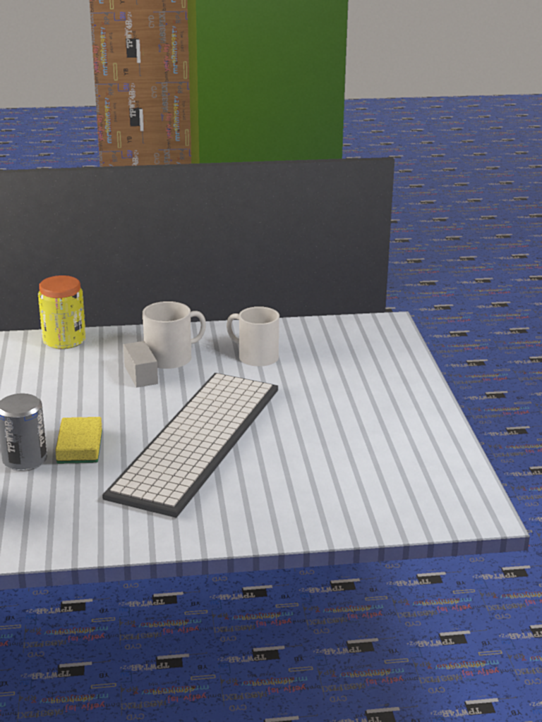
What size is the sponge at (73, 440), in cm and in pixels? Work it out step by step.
Physical size ≈ 7.2 cm
Edges: (57, 440), (100, 440)
Size in pixels = 100 - 57 = 43 px
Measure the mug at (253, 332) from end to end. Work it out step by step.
Physical size ≈ 11.6 cm
Edges: (253, 307), (253, 365)
Size in pixels = 365 - 307 = 58 px
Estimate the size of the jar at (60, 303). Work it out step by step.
Physical size ≈ 14.5 cm
Edges: (58, 275), (65, 348)
Size in pixels = √((65 - 58)² + (348 - 275)²) = 73 px
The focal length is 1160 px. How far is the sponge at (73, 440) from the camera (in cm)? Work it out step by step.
Depth = focal length · physical size / size in pixels = 1160 · 7.2 / 43 = 194.2 cm
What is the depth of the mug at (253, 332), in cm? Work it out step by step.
Depth = focal length · physical size / size in pixels = 1160 · 11.6 / 58 = 232.0 cm
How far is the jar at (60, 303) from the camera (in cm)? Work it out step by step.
Depth = focal length · physical size / size in pixels = 1160 · 14.5 / 73 = 230.4 cm
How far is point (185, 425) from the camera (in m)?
2.002
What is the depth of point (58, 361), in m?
2.241
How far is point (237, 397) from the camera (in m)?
2.090
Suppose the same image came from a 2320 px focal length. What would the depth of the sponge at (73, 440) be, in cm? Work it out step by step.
Depth = focal length · physical size / size in pixels = 2320 · 7.2 / 43 = 388.5 cm
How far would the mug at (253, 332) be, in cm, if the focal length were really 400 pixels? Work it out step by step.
Depth = focal length · physical size / size in pixels = 400 · 11.6 / 58 = 80.0 cm
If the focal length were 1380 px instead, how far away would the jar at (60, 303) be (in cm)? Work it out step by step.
Depth = focal length · physical size / size in pixels = 1380 · 14.5 / 73 = 274.1 cm
